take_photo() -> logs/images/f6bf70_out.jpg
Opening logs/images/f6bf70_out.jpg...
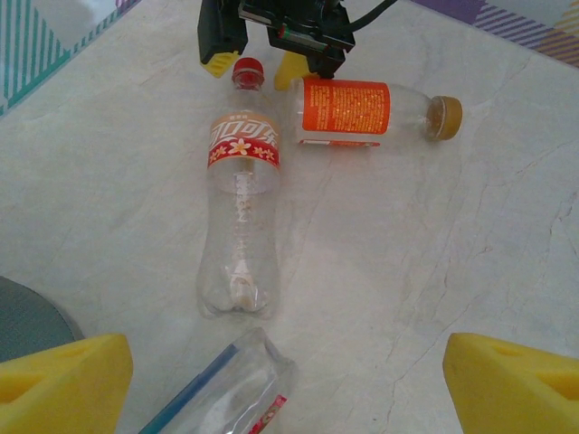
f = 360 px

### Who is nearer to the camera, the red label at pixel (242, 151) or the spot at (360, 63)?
the red label at pixel (242, 151)

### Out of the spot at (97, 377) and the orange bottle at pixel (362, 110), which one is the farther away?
the orange bottle at pixel (362, 110)

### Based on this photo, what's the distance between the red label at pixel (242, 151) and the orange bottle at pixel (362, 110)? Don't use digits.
eleven centimetres

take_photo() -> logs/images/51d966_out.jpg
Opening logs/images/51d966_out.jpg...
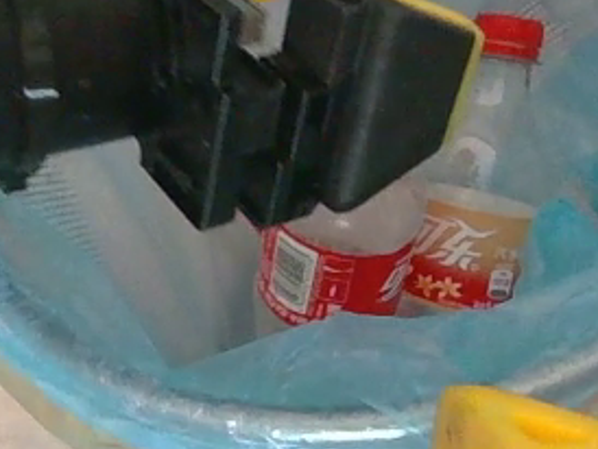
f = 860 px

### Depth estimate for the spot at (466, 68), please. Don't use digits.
twenty-three centimetres

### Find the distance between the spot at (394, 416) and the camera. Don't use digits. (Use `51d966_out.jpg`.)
nineteen centimetres

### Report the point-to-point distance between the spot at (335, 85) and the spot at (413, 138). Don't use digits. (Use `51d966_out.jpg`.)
three centimetres

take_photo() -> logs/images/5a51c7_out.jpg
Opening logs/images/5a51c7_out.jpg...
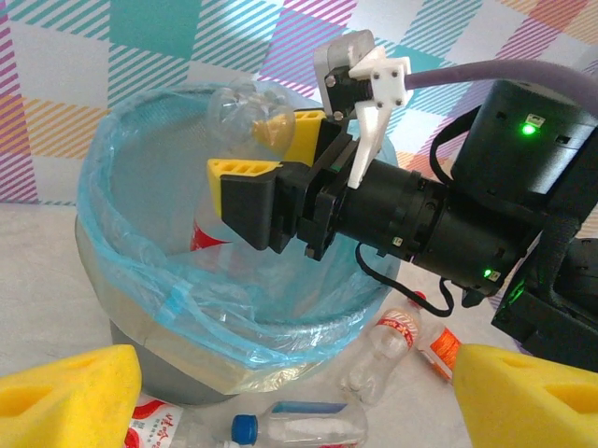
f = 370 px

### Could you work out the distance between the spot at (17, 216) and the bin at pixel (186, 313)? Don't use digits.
forty-three centimetres

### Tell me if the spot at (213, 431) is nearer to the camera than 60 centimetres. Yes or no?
yes

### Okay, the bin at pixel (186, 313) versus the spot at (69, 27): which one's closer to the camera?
the bin at pixel (186, 313)

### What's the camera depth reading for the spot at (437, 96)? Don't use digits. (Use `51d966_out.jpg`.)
twenty-two centimetres

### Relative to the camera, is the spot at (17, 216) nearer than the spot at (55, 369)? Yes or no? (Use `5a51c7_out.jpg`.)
no

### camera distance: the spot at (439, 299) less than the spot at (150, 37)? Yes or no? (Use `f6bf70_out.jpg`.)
yes

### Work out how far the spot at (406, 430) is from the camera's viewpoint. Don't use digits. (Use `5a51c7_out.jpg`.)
fifty-two centimetres

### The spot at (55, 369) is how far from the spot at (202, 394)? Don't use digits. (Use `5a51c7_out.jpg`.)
thirty-five centimetres

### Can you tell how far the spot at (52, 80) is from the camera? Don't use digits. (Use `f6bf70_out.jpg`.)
thirty-nine centimetres

